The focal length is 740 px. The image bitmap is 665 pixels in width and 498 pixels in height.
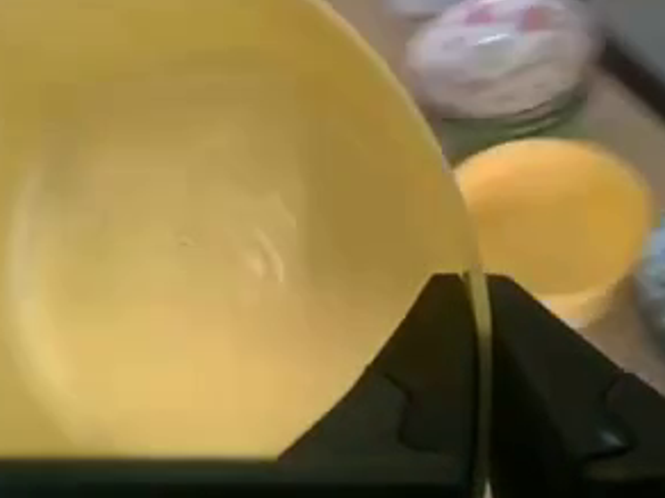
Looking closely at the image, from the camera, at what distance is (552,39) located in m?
0.500

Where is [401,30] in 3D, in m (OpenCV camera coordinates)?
(0.064, -0.199, 0.658)

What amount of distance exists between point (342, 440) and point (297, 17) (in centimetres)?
7.7

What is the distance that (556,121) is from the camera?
496 mm

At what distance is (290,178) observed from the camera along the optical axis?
145 millimetres

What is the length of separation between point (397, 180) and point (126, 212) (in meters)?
0.059

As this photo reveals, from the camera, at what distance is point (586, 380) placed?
0.231ft

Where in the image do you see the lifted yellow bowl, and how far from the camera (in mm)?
[87, 246], 156 mm

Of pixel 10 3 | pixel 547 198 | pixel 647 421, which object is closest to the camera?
pixel 647 421

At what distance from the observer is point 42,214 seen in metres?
0.155

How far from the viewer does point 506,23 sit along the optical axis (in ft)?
1.682

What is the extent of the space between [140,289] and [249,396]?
1.24 inches

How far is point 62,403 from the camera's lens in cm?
15.6

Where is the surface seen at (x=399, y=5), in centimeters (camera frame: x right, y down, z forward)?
(6.4, -23.0, 68.2)

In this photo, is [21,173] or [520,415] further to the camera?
[21,173]

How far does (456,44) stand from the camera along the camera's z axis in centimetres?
51.5

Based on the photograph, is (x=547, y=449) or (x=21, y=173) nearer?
(x=547, y=449)

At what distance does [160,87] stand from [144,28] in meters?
0.014
